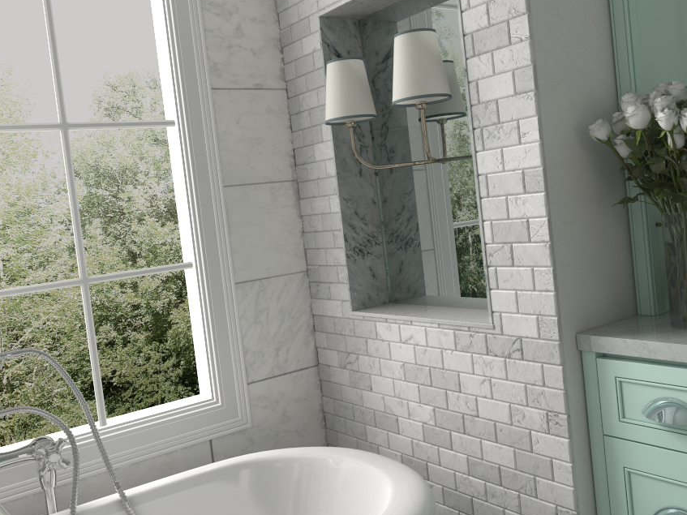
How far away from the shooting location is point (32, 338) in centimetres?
708

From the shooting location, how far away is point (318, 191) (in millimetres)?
2760

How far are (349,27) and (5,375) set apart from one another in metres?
5.73

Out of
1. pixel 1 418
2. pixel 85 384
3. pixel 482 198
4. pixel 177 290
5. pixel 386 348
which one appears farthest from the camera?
pixel 177 290

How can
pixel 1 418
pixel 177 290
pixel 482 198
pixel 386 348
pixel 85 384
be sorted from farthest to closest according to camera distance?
pixel 177 290 → pixel 85 384 → pixel 1 418 → pixel 386 348 → pixel 482 198

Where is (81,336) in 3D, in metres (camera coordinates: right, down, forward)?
(-2.67, 0.80, 7.35)

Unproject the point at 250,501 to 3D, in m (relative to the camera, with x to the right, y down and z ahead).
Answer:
(-0.30, 0.80, 2.36)

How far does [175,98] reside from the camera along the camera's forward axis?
8.46 ft

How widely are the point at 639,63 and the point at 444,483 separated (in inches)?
56.6

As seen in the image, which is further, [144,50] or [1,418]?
[144,50]

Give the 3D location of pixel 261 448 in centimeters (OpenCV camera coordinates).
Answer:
(-31, 73, 277)

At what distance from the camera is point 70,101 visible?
23.9ft

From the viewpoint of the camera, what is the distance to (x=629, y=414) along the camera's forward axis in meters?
1.88

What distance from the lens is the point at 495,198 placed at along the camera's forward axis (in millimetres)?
2038

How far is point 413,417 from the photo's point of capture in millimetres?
2474

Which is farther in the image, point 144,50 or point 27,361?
point 144,50

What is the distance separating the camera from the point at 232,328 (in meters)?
2.70

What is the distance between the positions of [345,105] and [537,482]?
4.30 feet

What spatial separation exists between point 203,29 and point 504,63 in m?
1.21

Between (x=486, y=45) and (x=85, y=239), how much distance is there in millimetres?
6204

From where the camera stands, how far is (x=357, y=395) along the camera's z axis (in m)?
2.73

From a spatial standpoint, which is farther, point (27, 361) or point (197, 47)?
point (27, 361)

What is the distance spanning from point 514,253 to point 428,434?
2.48ft
